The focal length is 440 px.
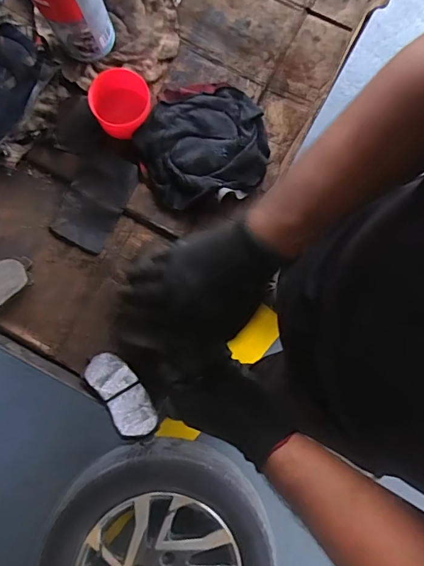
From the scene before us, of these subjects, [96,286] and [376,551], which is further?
[96,286]

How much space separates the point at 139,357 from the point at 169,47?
1.240ft

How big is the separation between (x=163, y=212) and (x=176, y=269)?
122 mm

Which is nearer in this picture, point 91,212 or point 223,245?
point 223,245

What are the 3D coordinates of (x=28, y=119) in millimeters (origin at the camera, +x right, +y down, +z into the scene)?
(-222, -198, 514)

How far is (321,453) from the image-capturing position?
1.291 feet

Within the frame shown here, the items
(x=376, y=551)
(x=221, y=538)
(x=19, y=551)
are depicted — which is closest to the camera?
(x=376, y=551)

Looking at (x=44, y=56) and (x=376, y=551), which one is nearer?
(x=376, y=551)

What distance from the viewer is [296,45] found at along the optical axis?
52.3cm

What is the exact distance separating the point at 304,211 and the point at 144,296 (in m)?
0.20

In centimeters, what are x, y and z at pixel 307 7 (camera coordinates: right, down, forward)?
(12.3, -35.4, 52.9)

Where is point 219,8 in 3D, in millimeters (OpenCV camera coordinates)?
(10, -351, 529)

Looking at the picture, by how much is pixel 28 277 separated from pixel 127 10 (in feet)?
1.16

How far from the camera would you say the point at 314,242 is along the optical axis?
355mm

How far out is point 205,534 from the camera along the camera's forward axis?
117.6 centimetres

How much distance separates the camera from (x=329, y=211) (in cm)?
34.7

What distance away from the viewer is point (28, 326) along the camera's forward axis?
51.8 cm

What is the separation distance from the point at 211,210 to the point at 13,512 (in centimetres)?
126.1

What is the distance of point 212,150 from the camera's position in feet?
1.64

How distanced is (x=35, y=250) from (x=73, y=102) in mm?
187

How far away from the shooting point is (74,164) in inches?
20.54

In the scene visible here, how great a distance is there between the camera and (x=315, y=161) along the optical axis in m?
0.35

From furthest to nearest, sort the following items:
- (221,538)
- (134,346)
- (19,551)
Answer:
(19,551), (221,538), (134,346)
